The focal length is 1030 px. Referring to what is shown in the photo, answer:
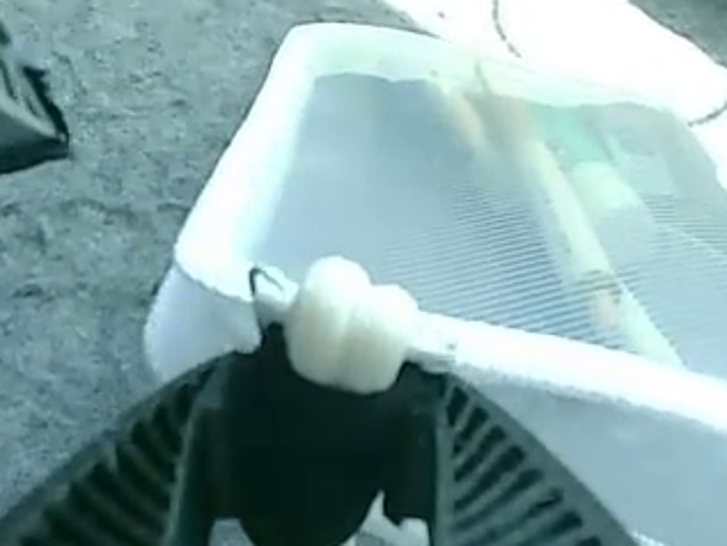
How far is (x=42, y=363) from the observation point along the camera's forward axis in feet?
0.840

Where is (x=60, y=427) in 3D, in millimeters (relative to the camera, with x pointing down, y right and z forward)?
(36, -71, 248)

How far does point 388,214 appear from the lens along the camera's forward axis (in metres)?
0.267

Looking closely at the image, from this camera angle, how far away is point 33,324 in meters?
0.261

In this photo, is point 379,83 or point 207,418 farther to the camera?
point 379,83

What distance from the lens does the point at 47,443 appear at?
24.6 cm

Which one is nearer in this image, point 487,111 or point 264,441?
point 264,441

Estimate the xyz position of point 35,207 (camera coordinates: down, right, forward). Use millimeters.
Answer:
(-18, -88, 279)

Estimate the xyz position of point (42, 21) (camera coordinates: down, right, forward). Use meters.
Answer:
(-0.077, -0.099, 0.314)

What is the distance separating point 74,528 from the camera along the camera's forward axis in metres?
0.094

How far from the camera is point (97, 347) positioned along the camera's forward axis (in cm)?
26.1

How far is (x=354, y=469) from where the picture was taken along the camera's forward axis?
117 mm

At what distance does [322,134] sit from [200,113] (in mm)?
41

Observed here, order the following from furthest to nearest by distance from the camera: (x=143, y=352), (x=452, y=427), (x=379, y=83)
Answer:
(x=379, y=83), (x=143, y=352), (x=452, y=427)

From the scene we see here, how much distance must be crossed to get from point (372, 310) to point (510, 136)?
0.217 meters

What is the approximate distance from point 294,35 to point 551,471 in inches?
9.83

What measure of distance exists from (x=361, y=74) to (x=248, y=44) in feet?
0.129

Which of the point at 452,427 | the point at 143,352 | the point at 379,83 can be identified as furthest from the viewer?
the point at 379,83

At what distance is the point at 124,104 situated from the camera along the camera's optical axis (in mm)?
304

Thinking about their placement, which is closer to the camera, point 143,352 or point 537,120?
point 143,352

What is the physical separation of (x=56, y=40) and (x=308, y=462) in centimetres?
23.3

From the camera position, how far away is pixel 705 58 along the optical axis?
373 mm
